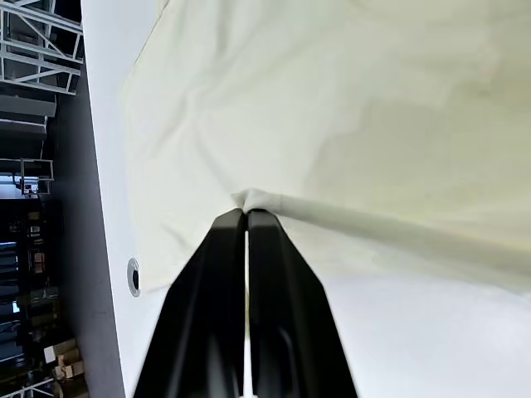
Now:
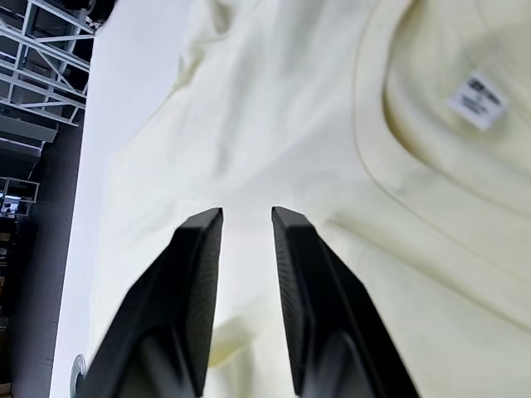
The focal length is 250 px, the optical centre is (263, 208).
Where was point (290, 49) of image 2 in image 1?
out of view
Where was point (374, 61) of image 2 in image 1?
out of view
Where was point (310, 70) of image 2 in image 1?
out of view
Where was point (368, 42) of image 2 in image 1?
out of view
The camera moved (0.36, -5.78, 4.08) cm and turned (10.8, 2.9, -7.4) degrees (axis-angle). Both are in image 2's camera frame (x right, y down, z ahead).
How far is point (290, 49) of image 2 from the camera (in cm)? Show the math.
Same point in image 1: out of view, so can't triangulate
Depth by eye ~ 18.9 cm
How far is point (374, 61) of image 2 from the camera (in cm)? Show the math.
Same point in image 1: out of view, so can't triangulate
Depth by eye ~ 14.4 cm
